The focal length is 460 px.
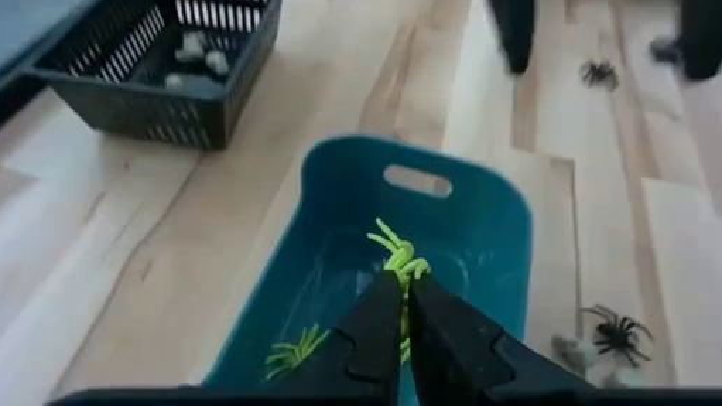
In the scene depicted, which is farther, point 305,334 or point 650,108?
point 650,108

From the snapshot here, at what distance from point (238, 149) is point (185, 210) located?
0.177ft

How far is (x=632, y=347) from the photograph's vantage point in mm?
218

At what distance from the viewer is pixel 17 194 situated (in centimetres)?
25.4

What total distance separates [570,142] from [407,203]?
0.150 meters

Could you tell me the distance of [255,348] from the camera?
189mm

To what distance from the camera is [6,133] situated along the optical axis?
0.930ft

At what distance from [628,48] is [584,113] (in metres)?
0.115

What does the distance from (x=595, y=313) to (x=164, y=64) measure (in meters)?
0.322

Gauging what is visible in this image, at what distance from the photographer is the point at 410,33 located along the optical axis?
0.388m

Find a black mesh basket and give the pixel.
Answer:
(161, 45)

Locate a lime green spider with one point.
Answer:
[399,253]

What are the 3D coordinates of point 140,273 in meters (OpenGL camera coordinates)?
(-0.111, -0.036, -0.229)

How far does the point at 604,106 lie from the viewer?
13.41 inches

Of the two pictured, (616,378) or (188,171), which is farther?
(188,171)

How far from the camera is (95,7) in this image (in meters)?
0.288

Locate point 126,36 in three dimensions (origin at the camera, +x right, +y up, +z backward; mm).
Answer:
(-161, 114, -314)

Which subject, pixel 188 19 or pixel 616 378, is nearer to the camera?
pixel 616 378

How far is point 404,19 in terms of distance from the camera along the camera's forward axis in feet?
1.314
